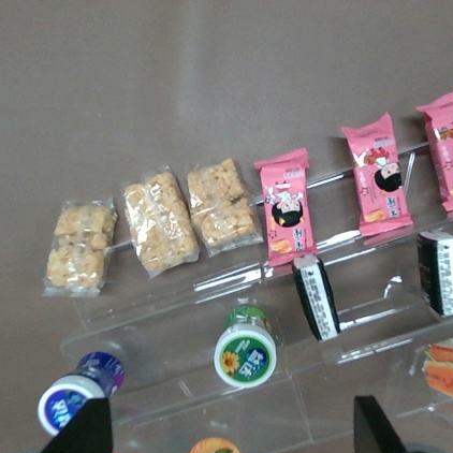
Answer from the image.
The green gum sits two hundred eleven millimetres from the gripper's fingertips.
